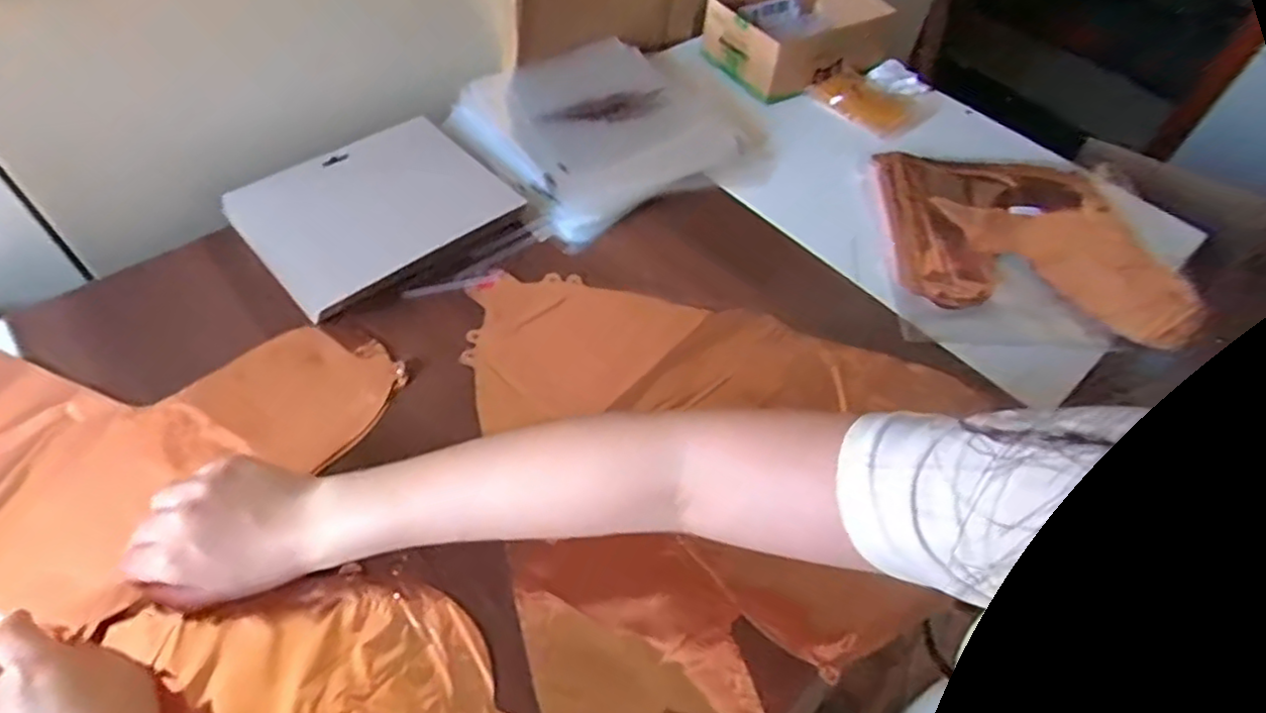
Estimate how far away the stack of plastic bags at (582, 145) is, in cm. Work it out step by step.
Edges: (444, 124), (759, 154)
Actual size ≈ 33.0 cm
Size in the image = √((759 − 444)² + (154 − 124)²) = 316 px
Focal length ≈ 670 px
Distance from the camera = focal length × actual size ÷ size in the image = 670 × 33.0 ÷ 316 = 70.0 cm
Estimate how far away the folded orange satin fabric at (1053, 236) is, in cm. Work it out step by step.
Edges: (886, 234), (1199, 294)
Actual size ≈ 32.4 cm
Size in the image = √((1199 − 886)² + (294 − 234)²) = 319 px
Distance from the camera = focal length × actual size ÷ size in the image = 670 × 32.4 ÷ 319 = 68.1 cm
